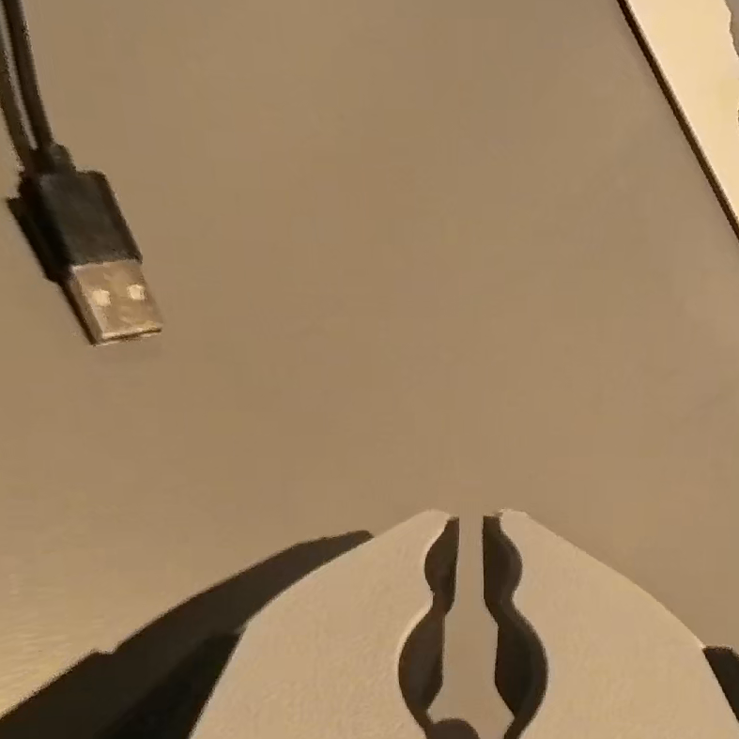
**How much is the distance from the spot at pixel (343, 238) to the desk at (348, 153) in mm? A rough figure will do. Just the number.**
27

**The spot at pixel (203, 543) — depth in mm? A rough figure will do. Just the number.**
136

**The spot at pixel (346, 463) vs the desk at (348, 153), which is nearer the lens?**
spot at pixel (346, 463)

